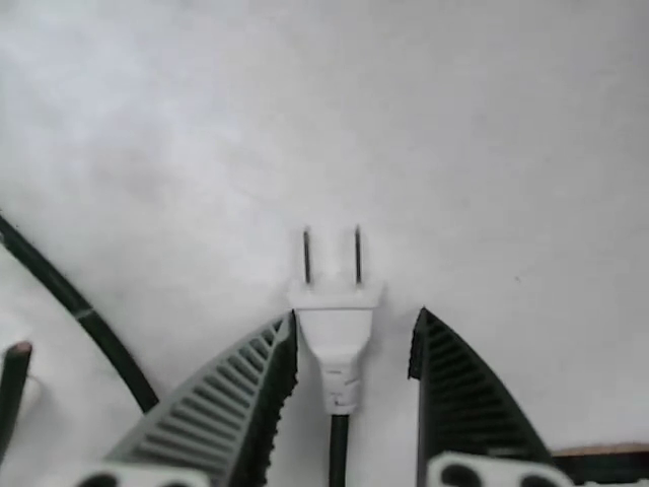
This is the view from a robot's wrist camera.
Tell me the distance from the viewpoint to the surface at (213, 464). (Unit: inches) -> Somewhere near 3.1 in.
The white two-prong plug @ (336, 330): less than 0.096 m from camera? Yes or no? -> No
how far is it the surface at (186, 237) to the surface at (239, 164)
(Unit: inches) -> Just about 1.0 in.
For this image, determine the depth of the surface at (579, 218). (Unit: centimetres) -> Looks like 11.6 cm.
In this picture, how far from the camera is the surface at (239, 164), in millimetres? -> About 118 mm from the camera.
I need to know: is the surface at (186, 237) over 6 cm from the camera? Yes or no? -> Yes
